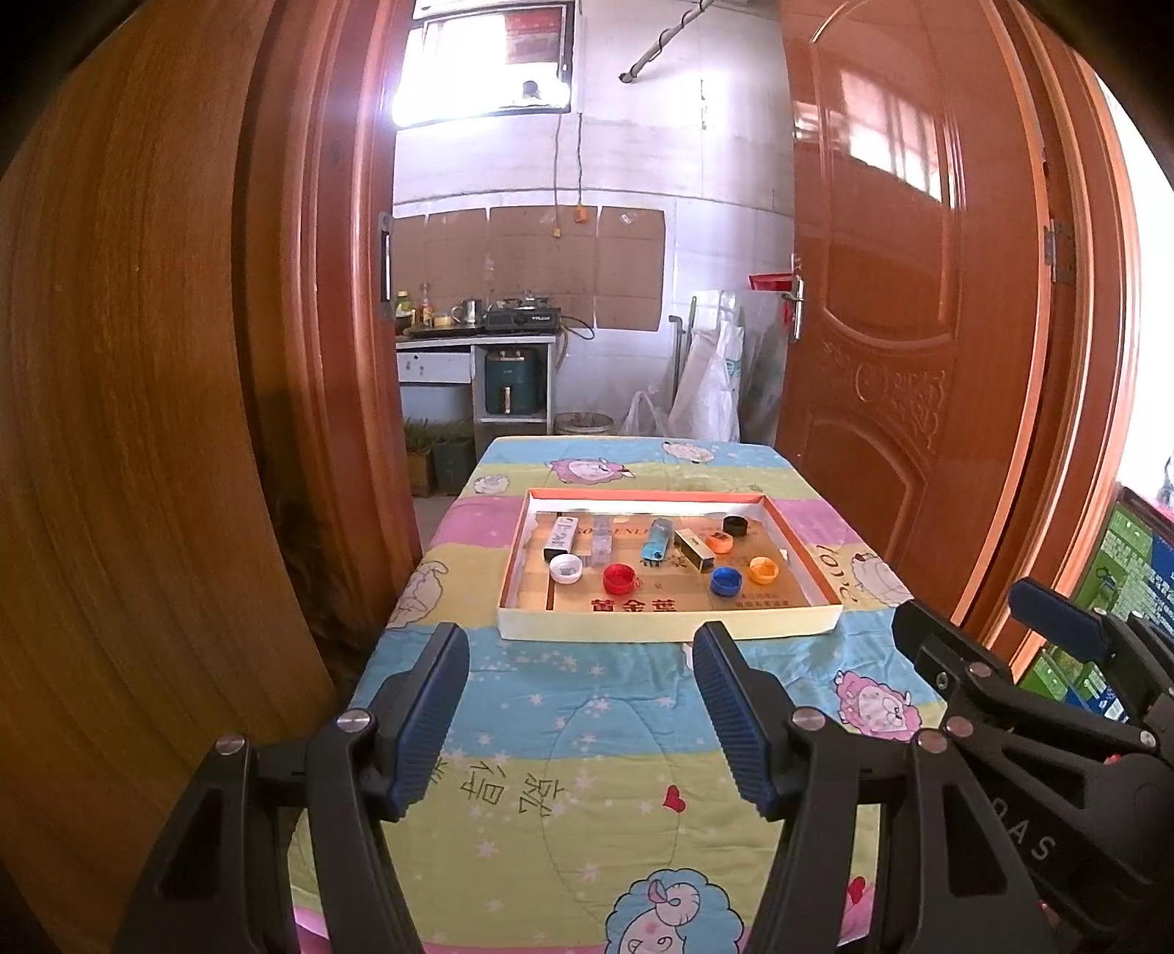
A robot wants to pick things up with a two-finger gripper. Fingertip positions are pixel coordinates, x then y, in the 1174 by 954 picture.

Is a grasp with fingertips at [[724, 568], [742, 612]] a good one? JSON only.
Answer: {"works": true}

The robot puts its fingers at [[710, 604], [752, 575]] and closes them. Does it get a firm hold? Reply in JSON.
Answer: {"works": false, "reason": "blocked"}

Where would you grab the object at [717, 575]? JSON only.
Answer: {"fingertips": [[698, 583], [750, 595]]}

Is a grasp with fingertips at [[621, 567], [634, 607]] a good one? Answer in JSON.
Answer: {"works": true}

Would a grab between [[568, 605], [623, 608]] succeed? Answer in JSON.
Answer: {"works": false, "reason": "misses"}

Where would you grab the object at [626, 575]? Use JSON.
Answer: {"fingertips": [[591, 583], [646, 589]]}

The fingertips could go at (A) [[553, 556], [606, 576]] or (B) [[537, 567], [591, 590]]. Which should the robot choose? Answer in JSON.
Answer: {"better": "B", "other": "slips"}

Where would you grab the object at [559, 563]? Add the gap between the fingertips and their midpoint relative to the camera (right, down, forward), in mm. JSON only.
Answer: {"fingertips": [[538, 569], [595, 580]], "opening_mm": 57, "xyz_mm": [-16, 59, 429]}

